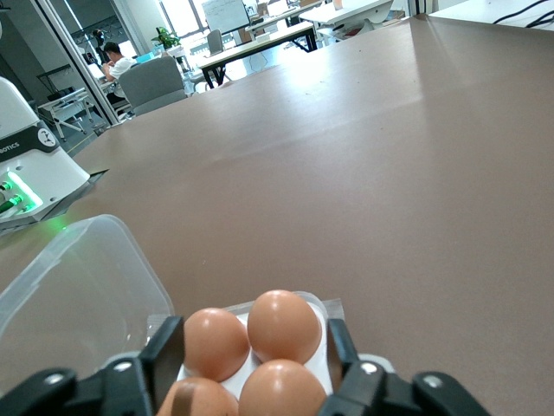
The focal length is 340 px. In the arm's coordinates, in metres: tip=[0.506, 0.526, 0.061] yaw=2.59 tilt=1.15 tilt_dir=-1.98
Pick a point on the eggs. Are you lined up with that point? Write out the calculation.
Eggs: pixel (285, 326)
Spot straight below the gripper: (274, 361)
Offset right in the picture: about 0.010 m
Offset up in the picture: about 0.013 m
Picture right, in the arm's axes = (cos(yaw), sin(yaw)) = (cos(2.59), sin(2.59)) = (-0.852, 0.524)
Picture up, in the arm's axes = (-sin(yaw), cos(yaw)) = (-0.524, -0.852)
Move = offset right * picture right + offset up * picture up = 0.010 * (-0.852, 0.524) + 0.013 * (-0.524, -0.852) = (-0.015, -0.006) m
Goal = tip + move = (0.506, 0.526) + (-0.015, -0.006) = (0.491, 0.520) m
Length of the move = sqrt((-0.015)^2 + (-0.006)^2) = 0.016 m
Lined up (within 0.02 m)? 0.016 < 0.02, so yes
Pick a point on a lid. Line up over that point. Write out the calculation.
Lid: pixel (79, 287)
Spot straight below the gripper: (274, 361)
Offset right in the picture: about -0.091 m
Offset up in the picture: about 0.025 m
Picture right, in the arm's axes = (cos(yaw), sin(yaw)) = (cos(2.59), sin(2.59)) = (-0.852, 0.524)
Picture up, in the arm's axes = (-sin(yaw), cos(yaw)) = (-0.524, -0.852)
Move = offset right * picture right + offset up * picture up = -0.091 * (-0.852, 0.524) + 0.025 * (-0.524, -0.852) = (0.064, -0.069) m
Goal = tip + move = (0.506, 0.526) + (0.064, -0.069) = (0.570, 0.457) m
Length of the move = sqrt(0.064^2 + (-0.069)^2) = 0.094 m
Already lined up (within 0.02 m)? 0.094 >= 0.02, so no
